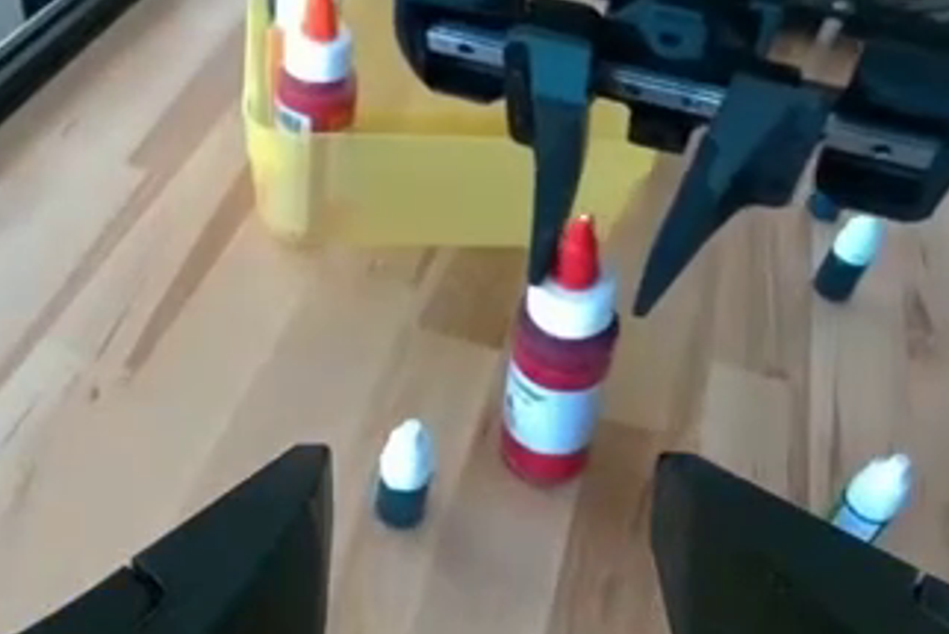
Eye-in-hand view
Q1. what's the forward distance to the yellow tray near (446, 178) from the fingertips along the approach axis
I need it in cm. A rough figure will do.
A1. 33

